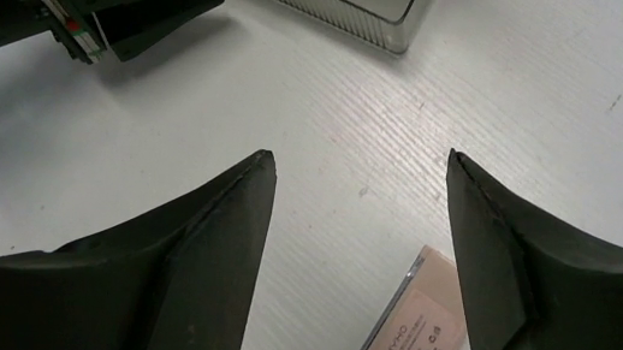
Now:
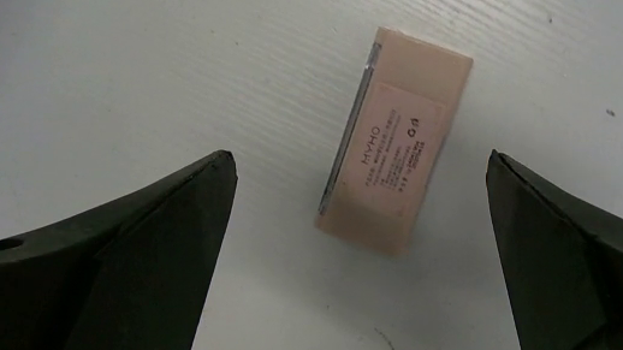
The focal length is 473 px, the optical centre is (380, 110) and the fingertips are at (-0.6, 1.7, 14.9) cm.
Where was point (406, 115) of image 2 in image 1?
[431, 322]
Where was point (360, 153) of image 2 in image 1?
[385, 346]
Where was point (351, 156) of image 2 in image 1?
[377, 347]
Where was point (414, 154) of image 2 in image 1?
out of view
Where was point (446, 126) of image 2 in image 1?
[461, 341]
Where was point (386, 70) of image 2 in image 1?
[423, 281]
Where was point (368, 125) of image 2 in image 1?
[398, 323]
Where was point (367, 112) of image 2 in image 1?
[399, 312]
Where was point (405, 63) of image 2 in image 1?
[439, 280]
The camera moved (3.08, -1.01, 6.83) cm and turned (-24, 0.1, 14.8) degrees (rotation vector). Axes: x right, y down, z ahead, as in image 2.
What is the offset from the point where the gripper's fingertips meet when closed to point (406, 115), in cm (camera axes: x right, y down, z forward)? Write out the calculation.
In image 1: (431, 322)
Lens distortion: small
Corrected for the turn = (431, 322) rotated by (24, -0.1, -14.8) degrees = (450, 95)
Shift in x = 450 - 406 = 44 px
Pixels from centre = 450 - 380 = 70 px
Depth = (focal length × move right - pixels from centre × move ahead) / shift = (473 × 3.08 - 70 × 6.83) / 44 = (1456.84 - 478.1) / 44 = 978.74 / 44 = 22.2 cm
Right of the camera = (x - centre x) × depth / focal length = (406 - 380) × 22.2 / 473 = 1.2 cm
Down from the camera = (y - centre y) × depth / focal length = (115 - 110) × 22.2 / 473 = 0.2 cm
Offset = (right, down, depth) - fingertips = (1.2, 0.2, 22.2) - (-0.6, 1.7, 14.9) = (1.8, -1.5, 7.3) cm
If I closed now, would that point be between the fingertips? no
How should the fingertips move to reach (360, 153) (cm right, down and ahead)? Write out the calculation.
In image 1: (385, 346)
Lens distortion: small
Corrected for the turn = (385, 346) rotated by (24, -0.1, -14.8) degrees = (414, 125)
Shift in x = 414 - 360 = 54 px
Pixels from centre = 414 - 380 = 34 px
Depth = (focal length × move right - pixels from centre × move ahead) / shift = (473 × 3.08 - 34 × 6.83) / 54 = (1456.84 - 232.22) / 54 = 1224.62 / 54 = 22.7 cm
Right of the camera = (x - centre x) × depth / focal length = (360 - 380) × 22.7 / 473 = -1.0 cm
Down from the camera = (y - centre y) × depth / focal length = (153 - 110) × 22.7 / 473 = 2.1 cm
Offset = (right, down, depth) - fingertips = (-1.0, 2.1, 22.7) - (-0.6, 1.7, 14.9) = (-0.4, 0.4, 7.8) cm
If I closed now, would that point be between the fingertips? no
